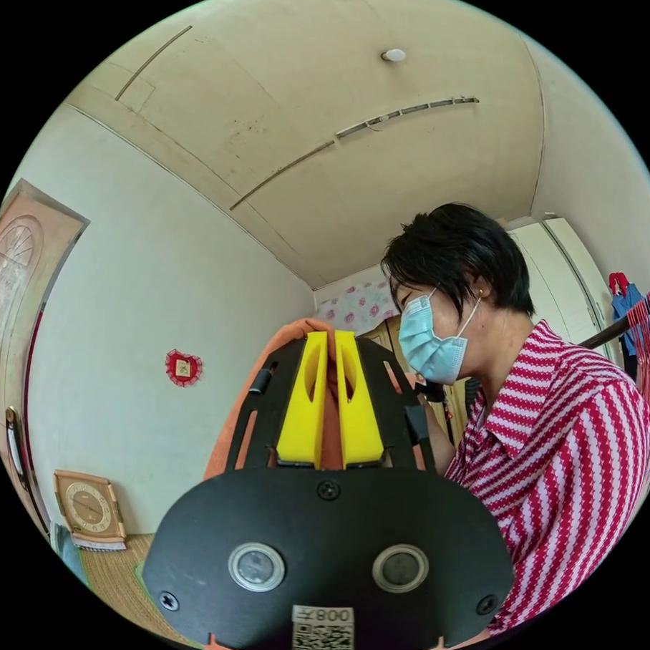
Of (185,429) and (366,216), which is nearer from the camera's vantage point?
(185,429)

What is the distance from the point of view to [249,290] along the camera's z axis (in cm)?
228.6

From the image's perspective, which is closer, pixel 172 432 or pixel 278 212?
pixel 172 432

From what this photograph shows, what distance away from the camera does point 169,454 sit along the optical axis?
0.985m

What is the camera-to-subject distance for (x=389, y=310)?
7.009 feet

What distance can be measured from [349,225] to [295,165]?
3.450 ft

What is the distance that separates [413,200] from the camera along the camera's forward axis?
216.2 cm

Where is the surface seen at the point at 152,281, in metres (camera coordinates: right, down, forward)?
(-1.404, -0.379, 1.275)

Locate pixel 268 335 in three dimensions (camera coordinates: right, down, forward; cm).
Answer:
(-67.1, 11.7, 232.1)

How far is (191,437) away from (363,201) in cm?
299.4

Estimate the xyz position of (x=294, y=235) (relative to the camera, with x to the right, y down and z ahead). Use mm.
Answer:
(-427, -1251, 2670)

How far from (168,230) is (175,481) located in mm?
2139

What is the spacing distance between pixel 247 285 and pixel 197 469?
1958 millimetres

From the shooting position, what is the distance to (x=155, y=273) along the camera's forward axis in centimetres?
131.3

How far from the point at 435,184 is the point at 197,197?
287.4cm

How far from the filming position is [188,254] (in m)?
1.652

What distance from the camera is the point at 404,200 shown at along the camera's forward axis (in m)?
2.177

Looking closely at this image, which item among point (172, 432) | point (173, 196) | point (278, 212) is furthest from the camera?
point (278, 212)

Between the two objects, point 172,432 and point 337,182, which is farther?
point 337,182

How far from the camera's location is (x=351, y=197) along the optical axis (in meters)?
2.177

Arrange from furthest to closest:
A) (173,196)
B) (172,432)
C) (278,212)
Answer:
(278,212) > (173,196) > (172,432)

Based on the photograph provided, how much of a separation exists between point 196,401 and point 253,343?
89.6 cm

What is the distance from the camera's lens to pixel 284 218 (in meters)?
2.419
